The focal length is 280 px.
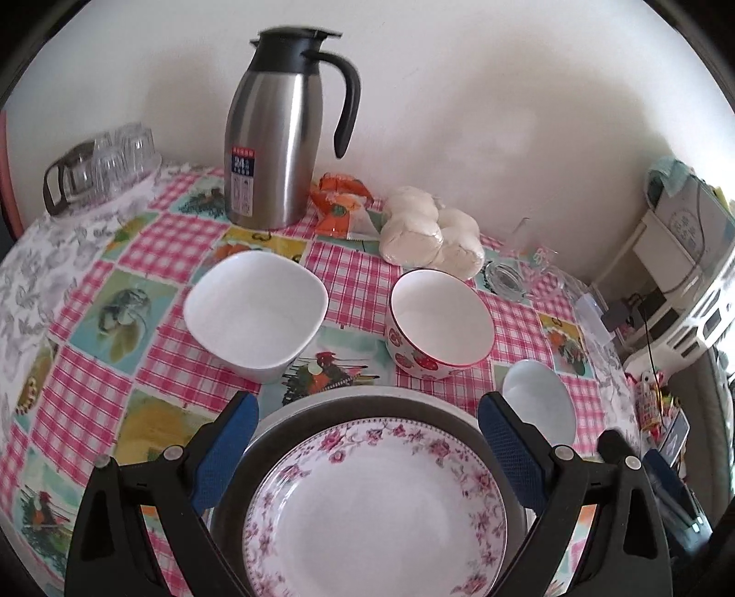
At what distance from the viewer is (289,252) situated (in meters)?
0.339

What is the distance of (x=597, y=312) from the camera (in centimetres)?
43.5

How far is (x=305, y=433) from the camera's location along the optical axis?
0.164m

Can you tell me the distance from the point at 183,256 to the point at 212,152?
30.0cm

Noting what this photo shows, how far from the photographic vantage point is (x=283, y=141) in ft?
0.885

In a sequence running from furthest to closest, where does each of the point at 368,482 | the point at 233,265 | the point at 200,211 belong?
1. the point at 200,211
2. the point at 233,265
3. the point at 368,482

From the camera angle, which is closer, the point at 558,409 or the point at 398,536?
the point at 398,536

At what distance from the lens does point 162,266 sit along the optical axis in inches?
10.66

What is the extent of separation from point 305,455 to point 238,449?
86mm

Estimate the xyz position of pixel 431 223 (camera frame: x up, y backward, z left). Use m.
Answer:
(0.114, -0.330, -0.080)

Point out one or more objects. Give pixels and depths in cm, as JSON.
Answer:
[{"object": "metal dish", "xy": [368, 400], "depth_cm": 18.5}, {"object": "pale blue bowl", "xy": [542, 404], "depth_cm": 25.7}, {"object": "strawberry bowl", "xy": [437, 322], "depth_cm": 30.7}, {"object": "white square bowl", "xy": [257, 312], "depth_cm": 26.6}, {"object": "floral plate", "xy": [381, 510], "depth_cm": 16.7}, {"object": "steel thermos", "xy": [280, 133], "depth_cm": 26.2}]

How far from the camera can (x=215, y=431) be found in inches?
3.00

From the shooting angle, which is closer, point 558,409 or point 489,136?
point 558,409

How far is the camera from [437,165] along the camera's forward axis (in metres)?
0.458

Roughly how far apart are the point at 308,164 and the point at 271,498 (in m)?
0.362

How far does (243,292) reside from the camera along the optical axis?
253 millimetres

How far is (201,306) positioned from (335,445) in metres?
0.153

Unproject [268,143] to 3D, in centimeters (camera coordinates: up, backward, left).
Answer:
(19.7, -26.4, 11.2)
